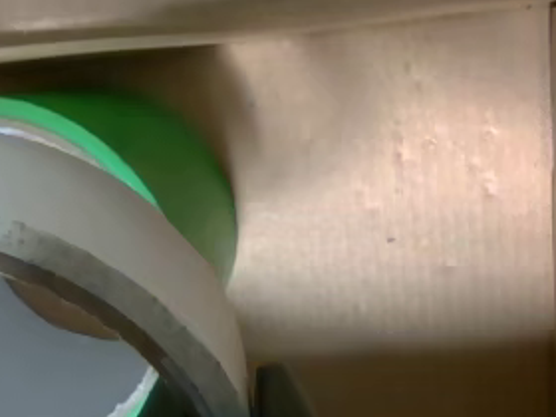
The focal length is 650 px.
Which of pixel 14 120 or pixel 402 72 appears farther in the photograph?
pixel 402 72

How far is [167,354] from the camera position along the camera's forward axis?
72 mm

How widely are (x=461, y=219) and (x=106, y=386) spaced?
103mm

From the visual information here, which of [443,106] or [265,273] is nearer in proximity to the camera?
[443,106]

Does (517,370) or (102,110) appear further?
(517,370)

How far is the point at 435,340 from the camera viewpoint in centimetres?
19.0

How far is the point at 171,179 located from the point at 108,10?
0.07 metres

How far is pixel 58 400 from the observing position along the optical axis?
16.4 centimetres

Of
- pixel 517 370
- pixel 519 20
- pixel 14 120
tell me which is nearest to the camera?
pixel 14 120

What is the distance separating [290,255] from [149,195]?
62 millimetres

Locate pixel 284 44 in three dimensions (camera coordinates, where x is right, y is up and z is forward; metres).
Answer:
(0.002, 0.045, 0.174)

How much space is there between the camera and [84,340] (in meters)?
0.17

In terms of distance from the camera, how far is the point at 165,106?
182mm

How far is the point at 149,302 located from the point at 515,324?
14.1 centimetres

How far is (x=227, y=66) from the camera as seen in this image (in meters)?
0.18

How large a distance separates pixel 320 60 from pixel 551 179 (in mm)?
68

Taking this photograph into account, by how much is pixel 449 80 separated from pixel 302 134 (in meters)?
0.04

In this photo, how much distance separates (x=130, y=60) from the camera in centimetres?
18.1

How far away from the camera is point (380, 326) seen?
0.628ft

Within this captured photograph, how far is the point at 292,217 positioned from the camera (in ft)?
0.61

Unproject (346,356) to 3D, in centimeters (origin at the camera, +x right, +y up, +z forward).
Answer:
(2.0, -4.4, 19.5)

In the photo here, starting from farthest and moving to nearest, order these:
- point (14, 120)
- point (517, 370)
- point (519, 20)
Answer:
1. point (517, 370)
2. point (519, 20)
3. point (14, 120)

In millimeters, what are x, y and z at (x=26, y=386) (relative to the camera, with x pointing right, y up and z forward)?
(-66, -46, 167)
